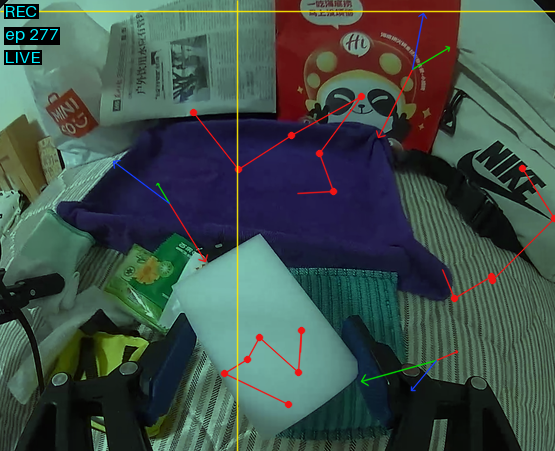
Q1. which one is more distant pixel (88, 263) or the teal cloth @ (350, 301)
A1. Pixel (88, 263), I'd say.

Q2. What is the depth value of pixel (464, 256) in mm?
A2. Looks like 212 millimetres.

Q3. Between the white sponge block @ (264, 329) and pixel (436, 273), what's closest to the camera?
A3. The white sponge block @ (264, 329) sits closer.

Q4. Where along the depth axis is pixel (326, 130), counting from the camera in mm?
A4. Pixel (326, 130) sits about 316 millimetres away.

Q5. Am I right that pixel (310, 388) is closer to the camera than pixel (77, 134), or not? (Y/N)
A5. Y

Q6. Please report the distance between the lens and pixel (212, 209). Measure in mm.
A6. Estimated at 254 millimetres.

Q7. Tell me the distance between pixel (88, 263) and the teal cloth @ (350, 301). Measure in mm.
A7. Roughly 257 millimetres.

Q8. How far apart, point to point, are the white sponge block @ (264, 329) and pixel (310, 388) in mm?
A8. About 29 millimetres.

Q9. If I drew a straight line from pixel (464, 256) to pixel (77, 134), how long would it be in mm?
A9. About 575 millimetres, straight-line.

